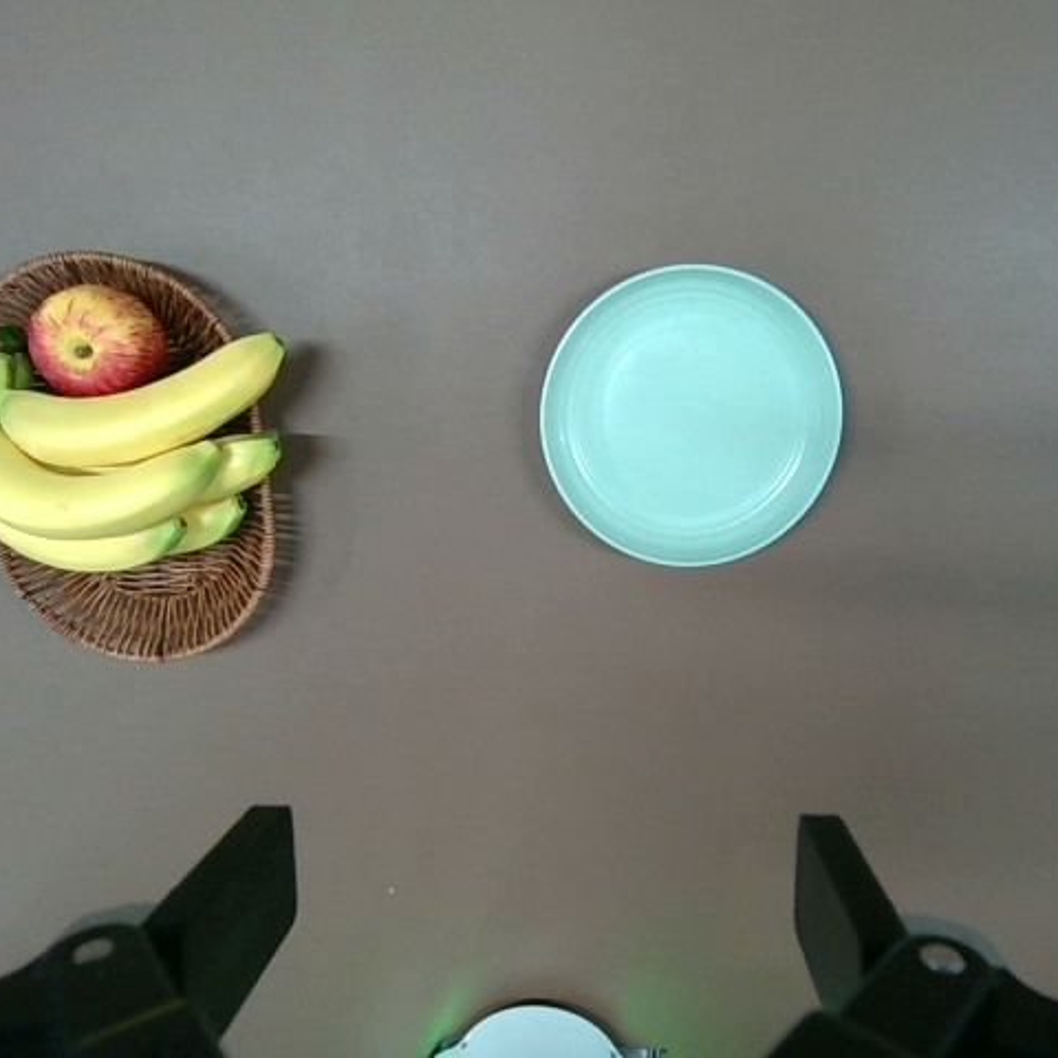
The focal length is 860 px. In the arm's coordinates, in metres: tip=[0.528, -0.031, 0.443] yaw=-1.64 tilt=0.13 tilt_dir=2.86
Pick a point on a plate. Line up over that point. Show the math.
Plate: pixel (695, 413)
Spot straight below the gripper: (601, 493)
Error right in the image ≈ 0.064 m
Error up in the image ≈ 0.054 m
Image right, in the arm's axes = (cos(yaw), sin(yaw)) = (cos(-1.64), sin(-1.64)) = (-0.069, -0.998)
Image up, in the arm's axes = (-sin(yaw), cos(yaw)) = (0.998, -0.069)
Move = error right * image right + error up * image up = 0.064 * (-0.069, -0.998) + 0.054 * (0.998, -0.069) = (0.049, -0.068) m
Goal = tip + move = (0.528, -0.031) + (0.049, -0.068) = (0.577, -0.099) m
Length of the move = sqrt(0.049^2 + (-0.068)^2) = 0.084 m
Already lined up (within 0.02 m)? 0.084 >= 0.02, so no
